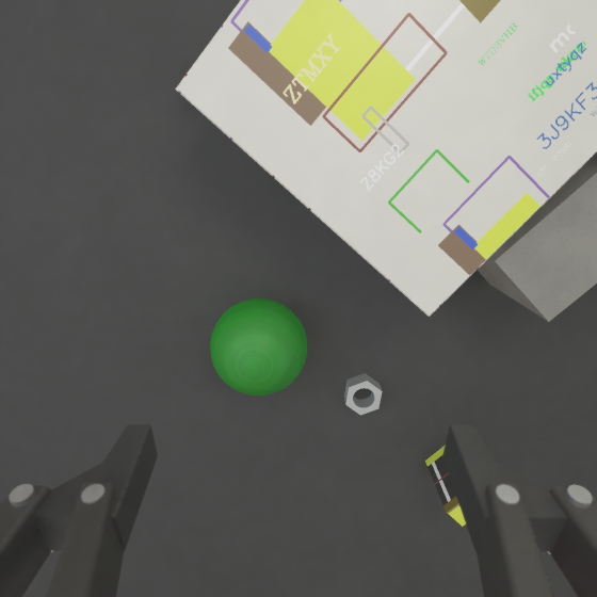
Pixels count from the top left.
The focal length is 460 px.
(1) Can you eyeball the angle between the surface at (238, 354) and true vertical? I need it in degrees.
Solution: 68°.
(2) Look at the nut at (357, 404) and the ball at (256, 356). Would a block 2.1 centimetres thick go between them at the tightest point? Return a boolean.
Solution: True
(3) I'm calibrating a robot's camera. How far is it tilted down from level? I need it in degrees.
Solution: 74°.
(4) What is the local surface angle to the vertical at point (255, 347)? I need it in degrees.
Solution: 68°.
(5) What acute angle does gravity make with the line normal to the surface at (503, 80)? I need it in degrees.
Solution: 0°.
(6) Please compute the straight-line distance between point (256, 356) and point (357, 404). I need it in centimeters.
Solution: 11.1 centimetres.
